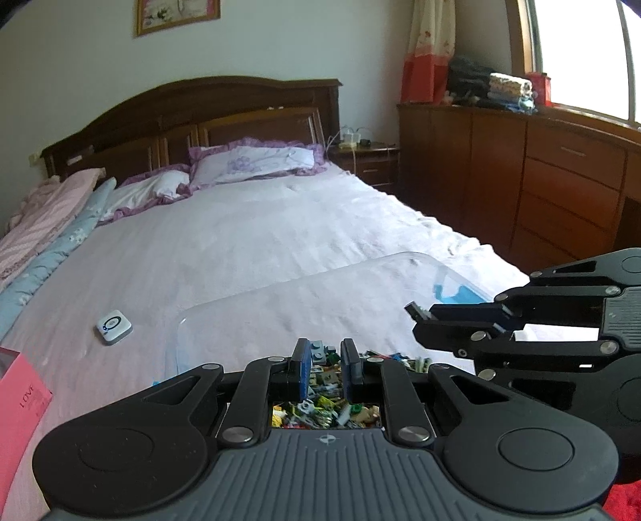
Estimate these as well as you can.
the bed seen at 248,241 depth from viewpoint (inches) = 29.7
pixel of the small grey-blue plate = small grey-blue plate not found
